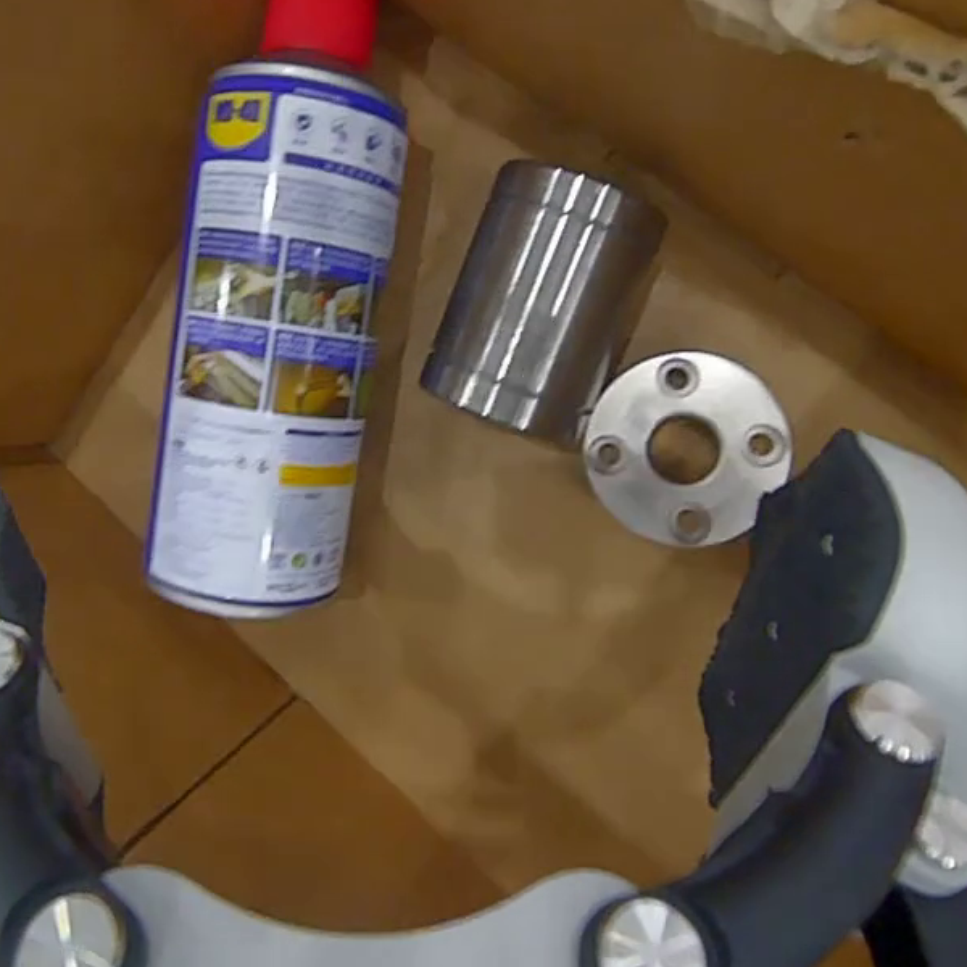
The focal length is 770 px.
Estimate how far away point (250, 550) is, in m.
0.225
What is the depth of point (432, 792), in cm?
28.0
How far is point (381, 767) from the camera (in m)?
0.285
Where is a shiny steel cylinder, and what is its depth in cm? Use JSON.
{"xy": [560, 261], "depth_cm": 20.7}
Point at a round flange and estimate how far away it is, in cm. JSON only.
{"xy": [717, 392], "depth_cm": 21.8}
